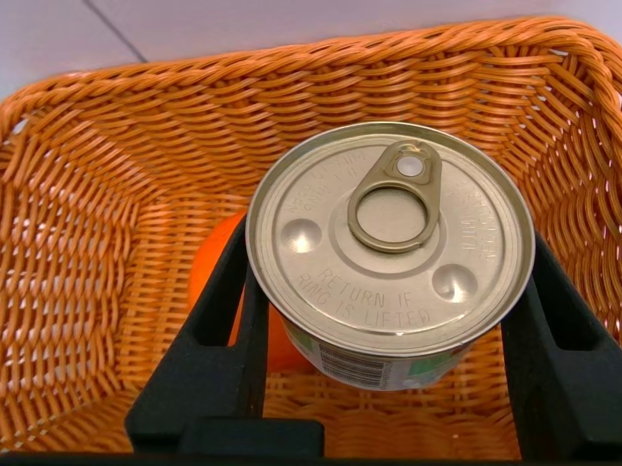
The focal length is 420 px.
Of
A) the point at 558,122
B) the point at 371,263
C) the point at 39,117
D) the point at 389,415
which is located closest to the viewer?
the point at 371,263

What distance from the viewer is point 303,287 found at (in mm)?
98

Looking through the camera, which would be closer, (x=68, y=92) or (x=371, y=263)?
(x=371, y=263)

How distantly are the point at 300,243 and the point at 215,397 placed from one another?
4.1 cm

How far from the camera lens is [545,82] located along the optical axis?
0.180m

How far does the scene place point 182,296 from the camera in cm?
25.6

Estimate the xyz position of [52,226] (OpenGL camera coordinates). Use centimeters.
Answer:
(-13.8, 0.3, -23.6)

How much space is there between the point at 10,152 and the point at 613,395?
0.261 meters

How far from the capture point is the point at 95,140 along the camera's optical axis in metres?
0.240

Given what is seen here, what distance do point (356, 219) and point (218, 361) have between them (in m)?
0.045

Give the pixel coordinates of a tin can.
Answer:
(391, 239)

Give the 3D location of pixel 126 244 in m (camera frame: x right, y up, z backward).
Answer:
(-0.114, -0.007, -0.271)

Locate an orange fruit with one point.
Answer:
(211, 258)

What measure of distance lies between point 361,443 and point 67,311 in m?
0.170

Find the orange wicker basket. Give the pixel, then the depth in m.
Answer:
(72, 214), 0.244 m

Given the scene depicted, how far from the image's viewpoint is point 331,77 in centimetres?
19.0

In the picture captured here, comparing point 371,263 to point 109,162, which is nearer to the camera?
point 371,263

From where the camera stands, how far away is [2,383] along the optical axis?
0.666ft

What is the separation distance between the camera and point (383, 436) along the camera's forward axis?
18.6 centimetres

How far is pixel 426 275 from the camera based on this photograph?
0.097 m
